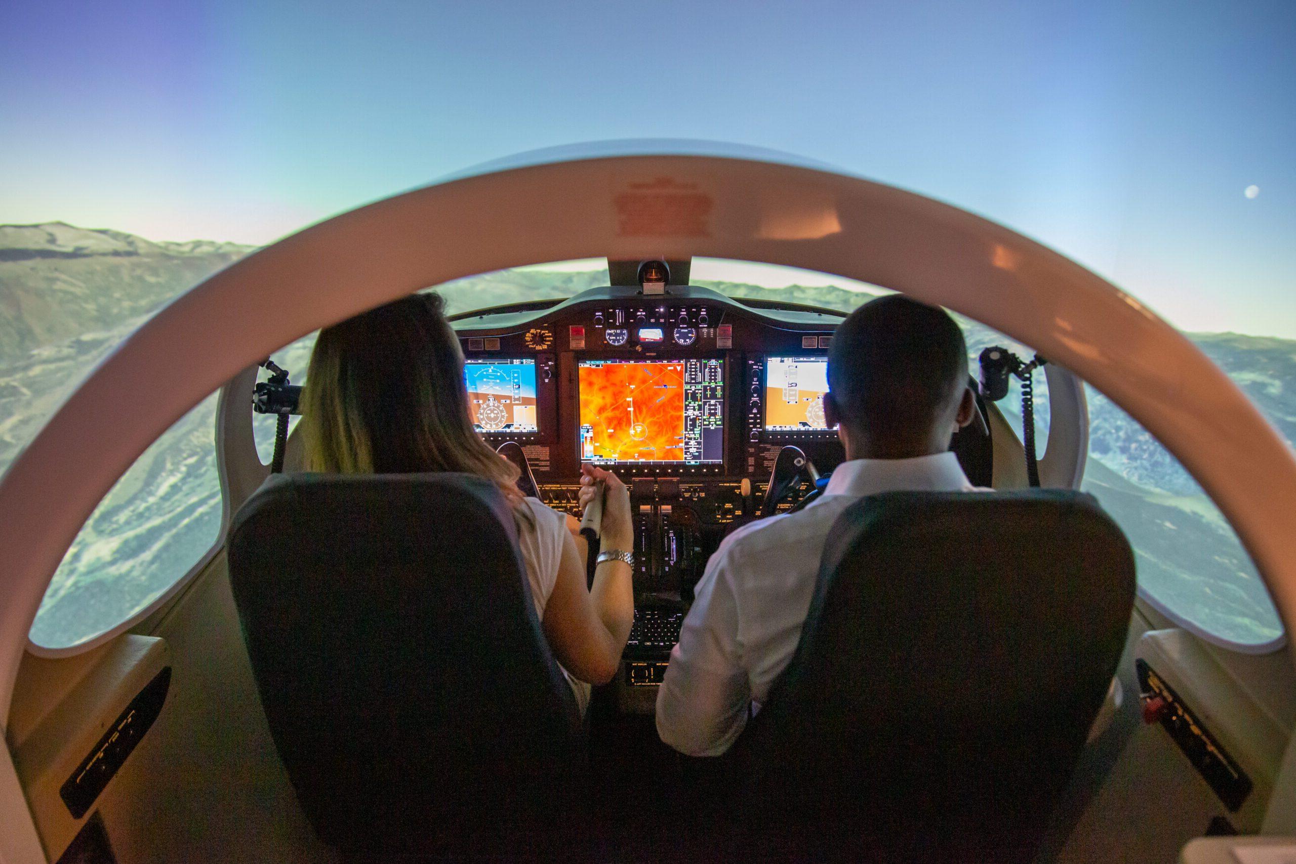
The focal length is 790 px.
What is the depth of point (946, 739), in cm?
99.0
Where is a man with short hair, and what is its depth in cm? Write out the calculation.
Location: (785, 550)
Endpoints: (673, 745), (945, 314)
Span in the image = √((945 - 673)² + (745 - 314)²) = 510 px
Actual span ≈ 70.5 cm
Distance from the camera = focal length × actual span / span in the image = 790 × 70.5 / 510 = 109.2 cm
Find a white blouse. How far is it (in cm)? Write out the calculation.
Location: (544, 565)
Endpoints: (529, 498), (581, 712)
Span in the image = √((581 - 529)² + (712 - 498)²) = 220 px
Actual span ≈ 31.7 cm
Distance from the camera = focal length × actual span / span in the image = 790 × 31.7 / 220 = 113.8 cm
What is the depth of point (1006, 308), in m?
0.702
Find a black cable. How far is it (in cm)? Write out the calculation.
Location: (1029, 417)
Endpoints: (1032, 487), (1035, 357)
Span in the image = √((1035 - 1032)² + (487 - 357)²) = 130 px
Actual span ≈ 29.0 cm
Distance from the camera = focal length × actual span / span in the image = 790 × 29.0 / 130 = 176.2 cm
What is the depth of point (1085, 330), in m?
0.697
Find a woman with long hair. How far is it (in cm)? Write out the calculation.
Location: (431, 430)
Endpoints: (329, 329), (629, 636)
Span in the image = √((629 - 329)² + (636 - 329)²) = 429 px
Actual span ≈ 59.8 cm
Distance from the camera = focal length × actual span / span in the image = 790 × 59.8 / 429 = 110.1 cm
